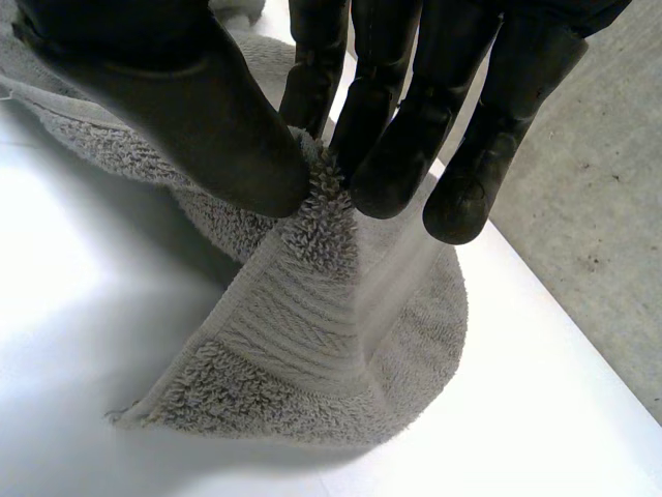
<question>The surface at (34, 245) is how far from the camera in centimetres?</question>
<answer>18.5 centimetres</answer>
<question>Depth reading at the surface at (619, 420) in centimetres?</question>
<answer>46.4 centimetres</answer>
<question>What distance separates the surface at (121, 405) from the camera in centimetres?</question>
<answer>16.8 centimetres</answer>
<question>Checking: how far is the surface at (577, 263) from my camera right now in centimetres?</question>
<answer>59.0 centimetres</answer>
